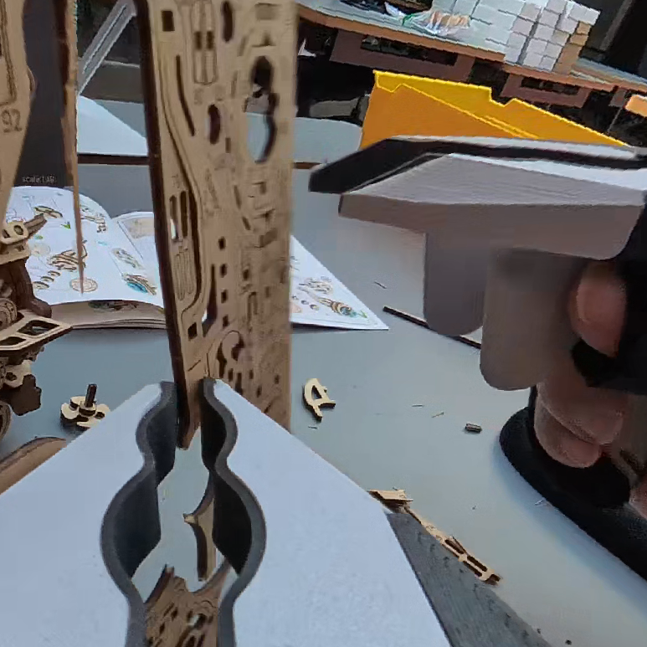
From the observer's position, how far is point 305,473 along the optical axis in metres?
0.10

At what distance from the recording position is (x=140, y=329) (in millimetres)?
362

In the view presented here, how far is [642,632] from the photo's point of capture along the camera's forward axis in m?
0.29

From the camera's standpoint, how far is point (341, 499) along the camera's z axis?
0.10 metres

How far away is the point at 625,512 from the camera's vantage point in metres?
0.34
